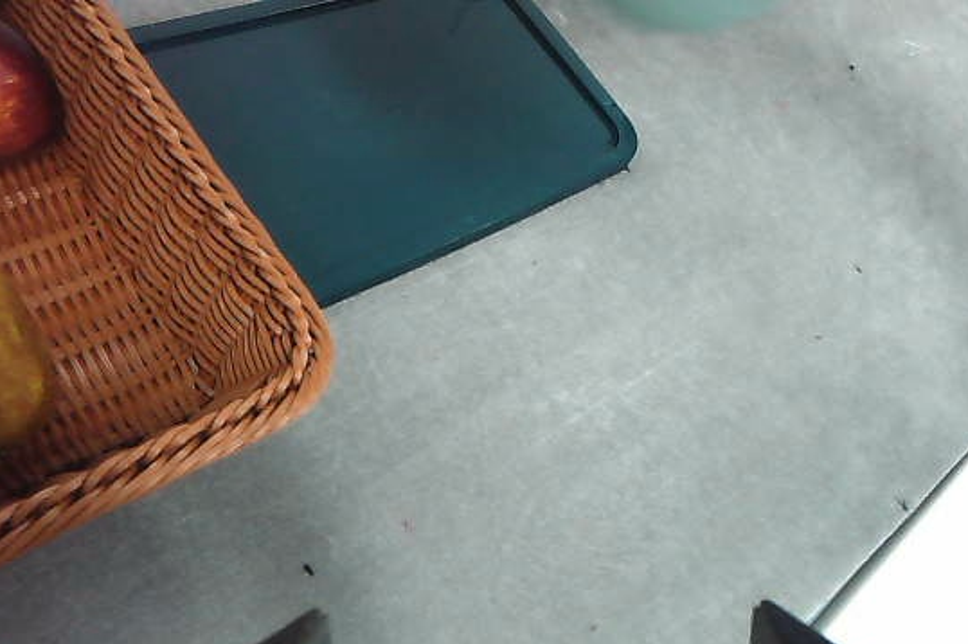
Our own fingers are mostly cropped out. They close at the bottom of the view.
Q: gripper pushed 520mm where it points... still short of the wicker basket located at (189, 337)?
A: no
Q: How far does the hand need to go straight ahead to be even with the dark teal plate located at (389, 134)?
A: approximately 0.34m
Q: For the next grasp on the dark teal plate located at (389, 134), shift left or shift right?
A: left
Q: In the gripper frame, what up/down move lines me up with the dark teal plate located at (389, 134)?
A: up by 0.07m
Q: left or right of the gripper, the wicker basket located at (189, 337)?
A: left
